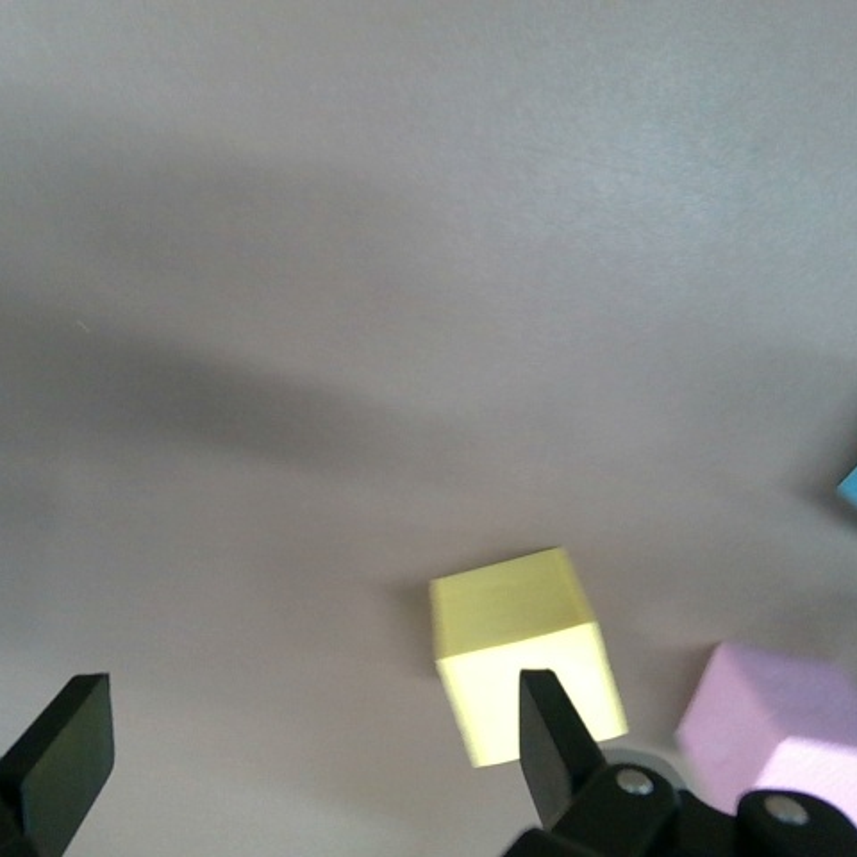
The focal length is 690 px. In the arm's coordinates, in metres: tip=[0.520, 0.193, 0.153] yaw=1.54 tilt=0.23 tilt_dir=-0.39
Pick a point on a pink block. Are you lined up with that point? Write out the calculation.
Pink block: pixel (793, 732)
Going straight down, the gripper lands at: (362, 449)
Offset right in the picture ≈ 0.183 m
Offset up in the picture ≈ -0.105 m
Picture right, in the arm's axes = (cos(yaw), sin(yaw)) = (cos(1.54), sin(1.54)) = (0.031, 1.000)
Picture up, in the arm's axes = (-sin(yaw), cos(yaw)) = (-1.000, 0.031)
Move = offset right * picture right + offset up * picture up = 0.183 * (0.031, 1.000) + (-0.105) * (-1.000, 0.031) = (0.111, 0.180) m
Target = tip + move = (0.520, 0.193) + (0.111, 0.180) = (0.631, 0.373) m
Length of the move = sqrt(0.111^2 + 0.180^2) = 0.211 m
Lined up (within 0.02 m)? 0.211 >= 0.02, so no
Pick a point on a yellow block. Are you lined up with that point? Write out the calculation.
Yellow block: pixel (522, 652)
Going straight down, the gripper lands at: (362, 449)
Offset right in the picture ≈ 0.066 m
Offset up in the picture ≈ -0.062 m
Picture right, in the arm's axes = (cos(yaw), sin(yaw)) = (cos(1.54), sin(1.54)) = (0.031, 1.000)
Picture up, in the arm's axes = (-sin(yaw), cos(yaw)) = (-1.000, 0.031)
Move = offset right * picture right + offset up * picture up = 0.066 * (0.031, 1.000) + (-0.062) * (-1.000, 0.031) = (0.064, 0.064) m
Target = tip + move = (0.520, 0.193) + (0.064, 0.064) = (0.584, 0.257) m
Length of the move = sqrt(0.064^2 + 0.064^2) = 0.091 m
Lined up (within 0.02 m)? 0.091 >= 0.02, so no
